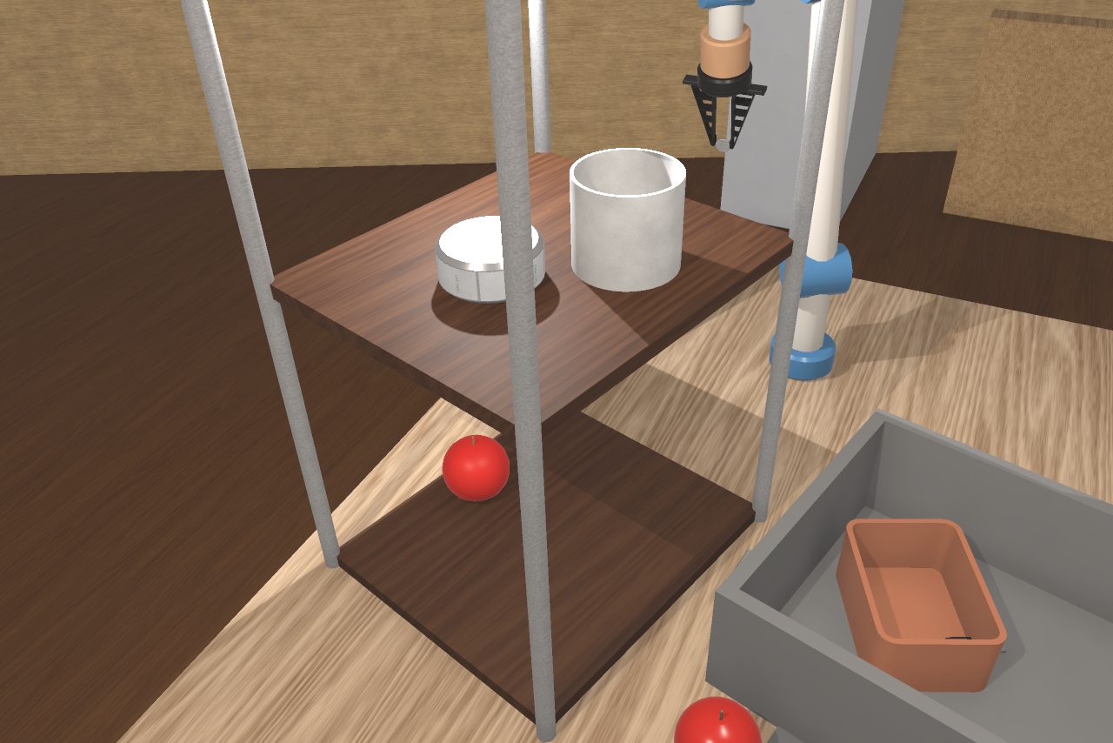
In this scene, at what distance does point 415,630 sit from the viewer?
0.874 m

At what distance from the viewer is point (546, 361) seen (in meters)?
0.648

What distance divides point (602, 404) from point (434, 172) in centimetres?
224.5

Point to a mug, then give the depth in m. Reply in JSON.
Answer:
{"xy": [627, 225], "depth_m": 0.685}

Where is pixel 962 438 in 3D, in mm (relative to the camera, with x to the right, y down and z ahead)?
(467, 78, 1070)

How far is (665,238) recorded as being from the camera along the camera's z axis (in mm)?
702

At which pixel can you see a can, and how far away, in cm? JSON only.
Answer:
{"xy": [479, 260], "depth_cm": 69.3}

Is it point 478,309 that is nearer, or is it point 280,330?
point 478,309

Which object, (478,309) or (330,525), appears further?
(330,525)

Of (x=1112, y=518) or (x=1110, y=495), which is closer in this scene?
(x=1112, y=518)

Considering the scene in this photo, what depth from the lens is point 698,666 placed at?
0.833 metres

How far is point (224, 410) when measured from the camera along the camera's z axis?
217.7 centimetres

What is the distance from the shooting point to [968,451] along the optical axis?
0.876 m

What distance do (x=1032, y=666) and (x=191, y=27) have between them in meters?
0.850

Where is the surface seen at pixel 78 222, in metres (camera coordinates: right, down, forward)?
(-1.533, -0.478, 2.980)

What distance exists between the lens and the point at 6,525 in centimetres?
189.3

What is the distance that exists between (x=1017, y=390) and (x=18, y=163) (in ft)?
10.945

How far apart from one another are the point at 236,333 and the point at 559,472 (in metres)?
1.660

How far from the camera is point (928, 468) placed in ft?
2.980
